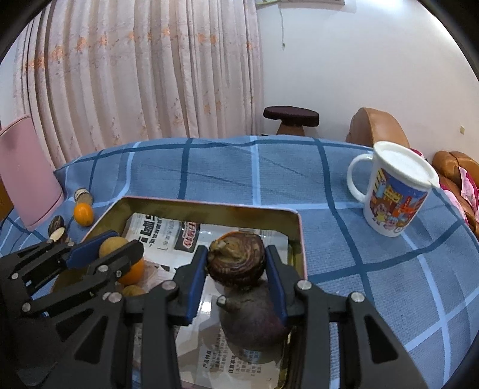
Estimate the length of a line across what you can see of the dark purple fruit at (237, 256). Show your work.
True span ~ 3.6 cm
Opposite edges: (234, 287), (240, 230)
Span in pixels = sqrt((240 - 234)**2 + (287 - 230)**2) = 57 px
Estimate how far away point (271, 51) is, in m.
1.70
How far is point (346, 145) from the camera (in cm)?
25.3
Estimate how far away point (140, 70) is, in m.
0.85
